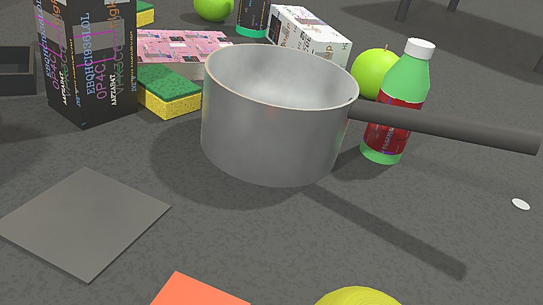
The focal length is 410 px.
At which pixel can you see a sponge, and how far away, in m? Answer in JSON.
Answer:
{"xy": [166, 91], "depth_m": 0.496}

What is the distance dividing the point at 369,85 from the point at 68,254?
18.57 inches

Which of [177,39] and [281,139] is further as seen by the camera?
[177,39]

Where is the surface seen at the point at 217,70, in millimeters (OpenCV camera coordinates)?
(-63, -97, 481)

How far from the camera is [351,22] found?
1053 millimetres

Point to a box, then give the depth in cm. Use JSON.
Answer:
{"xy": [306, 34], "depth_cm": 67.7}

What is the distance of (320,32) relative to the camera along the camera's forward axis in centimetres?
69.5

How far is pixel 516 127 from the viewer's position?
36.0 centimetres

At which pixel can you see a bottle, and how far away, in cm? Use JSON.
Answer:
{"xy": [402, 92], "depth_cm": 45.3}

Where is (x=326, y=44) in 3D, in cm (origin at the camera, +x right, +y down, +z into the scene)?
(8.9, -17.6, 66.3)

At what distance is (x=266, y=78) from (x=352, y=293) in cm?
34.4

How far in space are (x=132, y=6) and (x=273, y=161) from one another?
0.223 metres

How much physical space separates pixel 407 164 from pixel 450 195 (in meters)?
0.065

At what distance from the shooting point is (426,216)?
43.2cm

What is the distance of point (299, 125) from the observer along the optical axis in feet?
1.268

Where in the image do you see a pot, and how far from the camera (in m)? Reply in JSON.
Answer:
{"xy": [308, 134], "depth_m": 0.396}

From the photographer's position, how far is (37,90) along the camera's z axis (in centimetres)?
50.9

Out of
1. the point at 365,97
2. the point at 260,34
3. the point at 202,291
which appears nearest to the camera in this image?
the point at 202,291

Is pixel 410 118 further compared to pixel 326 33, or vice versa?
pixel 326 33

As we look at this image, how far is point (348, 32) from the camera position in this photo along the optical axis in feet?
3.163

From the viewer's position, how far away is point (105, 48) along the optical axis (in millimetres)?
428
